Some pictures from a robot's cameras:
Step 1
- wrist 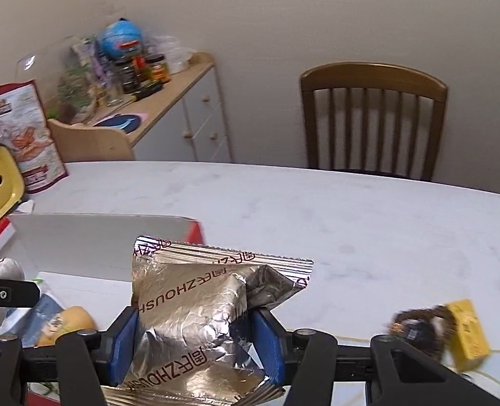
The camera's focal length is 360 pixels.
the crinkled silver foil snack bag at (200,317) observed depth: 4.8 inches
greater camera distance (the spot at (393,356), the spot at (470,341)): the spot at (470,341)
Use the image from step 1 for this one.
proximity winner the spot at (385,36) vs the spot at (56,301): the spot at (56,301)
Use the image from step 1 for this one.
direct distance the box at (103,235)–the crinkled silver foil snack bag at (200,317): 12.3 inches
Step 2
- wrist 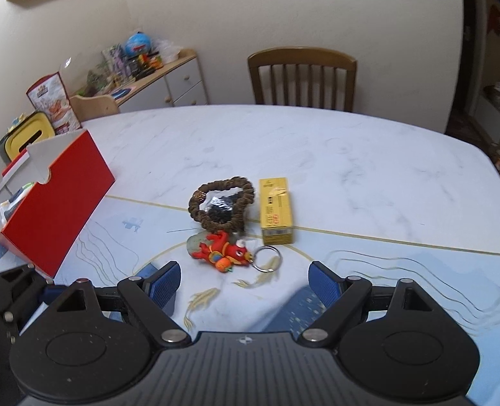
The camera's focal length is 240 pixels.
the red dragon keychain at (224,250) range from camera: 8.9 inches
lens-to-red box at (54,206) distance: 9.8 inches
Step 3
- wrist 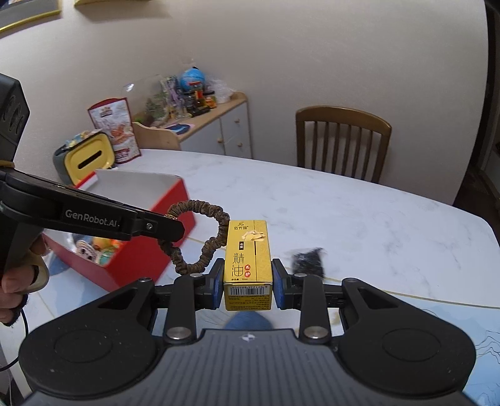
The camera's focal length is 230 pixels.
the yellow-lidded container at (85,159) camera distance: 23.1 inches
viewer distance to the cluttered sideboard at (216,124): 37.2 inches
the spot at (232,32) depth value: 37.2 inches
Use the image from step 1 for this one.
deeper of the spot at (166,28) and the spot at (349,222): the spot at (166,28)
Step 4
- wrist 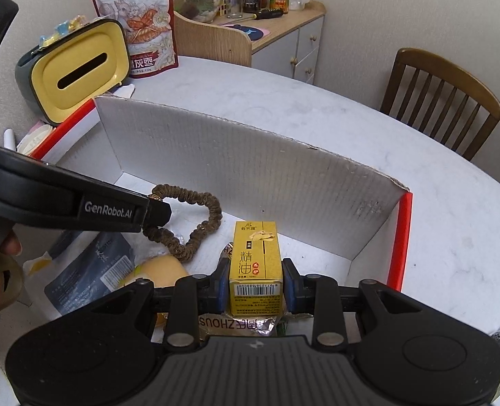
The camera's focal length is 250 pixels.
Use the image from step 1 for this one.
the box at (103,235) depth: 15.5 inches
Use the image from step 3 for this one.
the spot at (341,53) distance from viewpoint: 32.6 inches
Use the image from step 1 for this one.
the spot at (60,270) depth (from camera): 17.7 inches
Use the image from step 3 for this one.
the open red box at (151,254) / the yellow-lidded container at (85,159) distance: 19.2 inches
